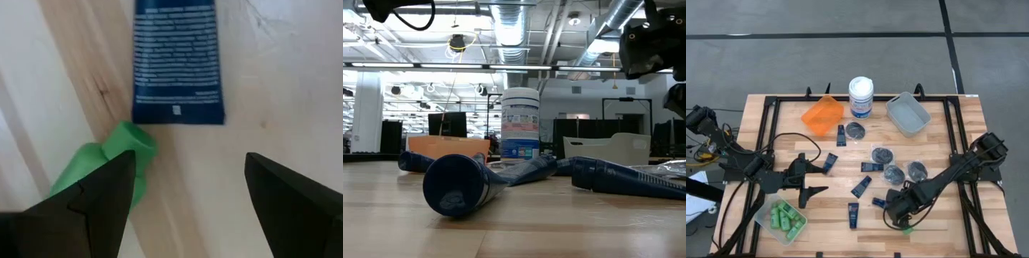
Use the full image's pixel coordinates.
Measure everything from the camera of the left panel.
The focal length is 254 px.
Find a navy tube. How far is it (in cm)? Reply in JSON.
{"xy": [176, 55], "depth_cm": 10.5}
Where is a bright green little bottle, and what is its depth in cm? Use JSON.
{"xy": [82, 164], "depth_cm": 11.5}
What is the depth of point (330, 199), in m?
0.07
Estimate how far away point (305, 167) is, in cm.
12.6
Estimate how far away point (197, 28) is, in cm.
9.9
